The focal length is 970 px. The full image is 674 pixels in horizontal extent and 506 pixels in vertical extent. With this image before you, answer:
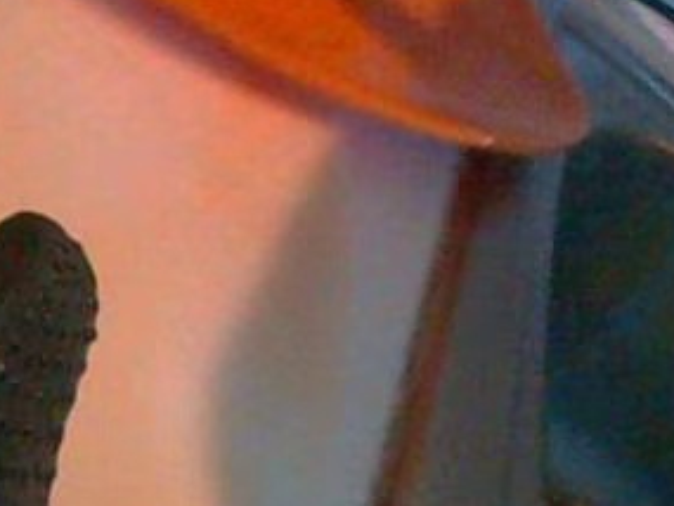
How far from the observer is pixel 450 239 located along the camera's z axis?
0.644 feet

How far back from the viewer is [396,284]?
0.576 feet

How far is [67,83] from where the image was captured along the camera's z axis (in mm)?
149

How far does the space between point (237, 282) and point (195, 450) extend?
1.26 inches

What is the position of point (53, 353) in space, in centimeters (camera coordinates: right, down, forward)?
(-2.6, 0.9, 8.7)

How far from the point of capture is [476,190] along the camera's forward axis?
0.703 feet

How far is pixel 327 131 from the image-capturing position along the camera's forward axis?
0.190m

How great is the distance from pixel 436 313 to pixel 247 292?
4.3cm

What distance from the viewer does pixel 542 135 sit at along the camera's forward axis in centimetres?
22.6

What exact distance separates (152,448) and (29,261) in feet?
0.146

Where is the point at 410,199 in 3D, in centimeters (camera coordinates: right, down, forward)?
(1.5, -1.1, 19.5)

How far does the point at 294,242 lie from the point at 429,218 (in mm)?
40

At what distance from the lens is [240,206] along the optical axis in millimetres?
160

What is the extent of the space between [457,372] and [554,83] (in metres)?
0.116

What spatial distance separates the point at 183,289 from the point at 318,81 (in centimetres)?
6.0

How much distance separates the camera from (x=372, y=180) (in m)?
0.190

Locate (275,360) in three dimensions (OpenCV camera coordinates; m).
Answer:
(-0.009, 0.016, 0.145)

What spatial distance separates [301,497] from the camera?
13.3 centimetres
